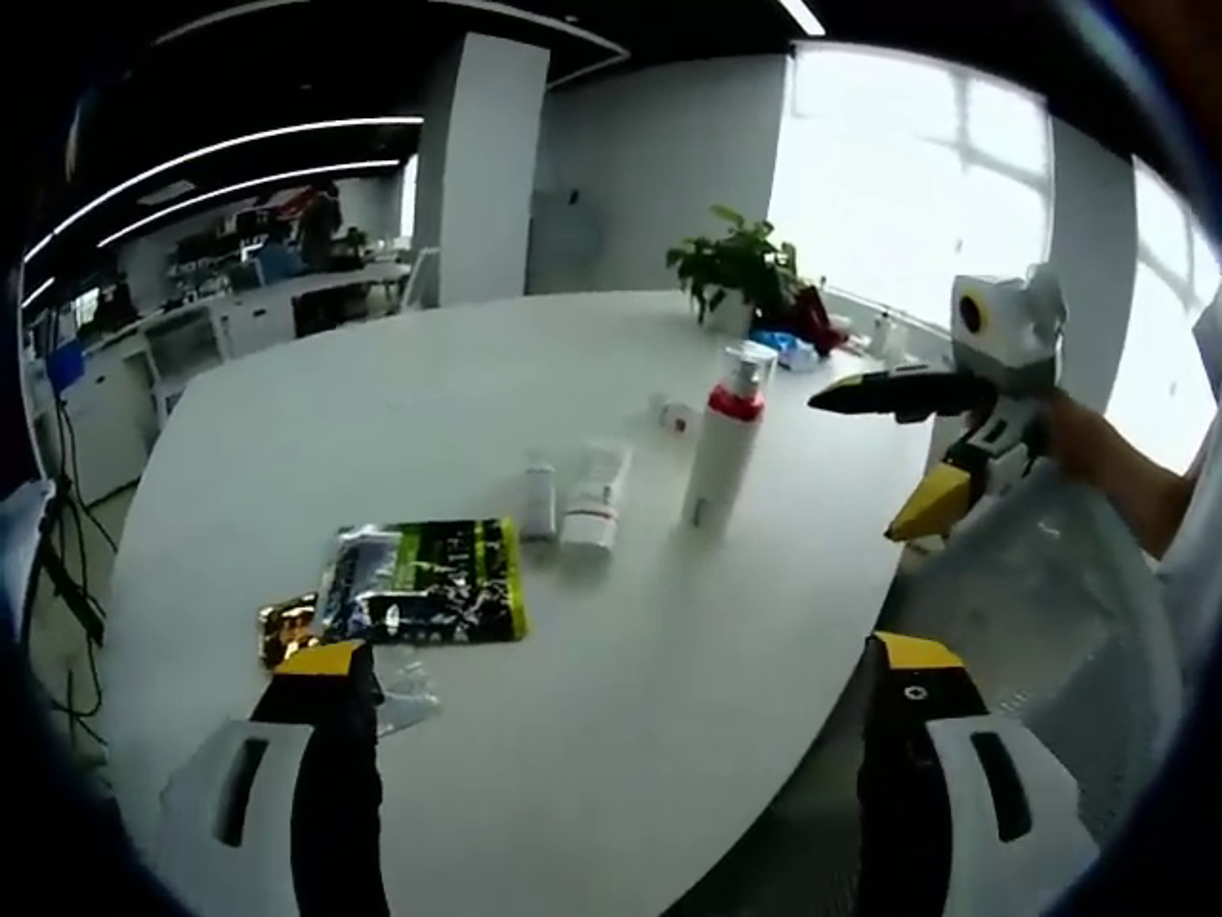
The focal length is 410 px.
**If rows were numbered upward starting from the bottom edge, which of the small white bottle at [732, 421] or the potted plant would be in a lower-numbered row?**
the small white bottle

**If a grayscale depth render shows close things white and distant things black, which would be blacker, the potted plant or the small white bottle at [732, 421]?**
the potted plant

**Using a depth slice that isolates whichever of the small white bottle at [732, 421] and the potted plant is nearer, would the slice exclude the potted plant?**
yes

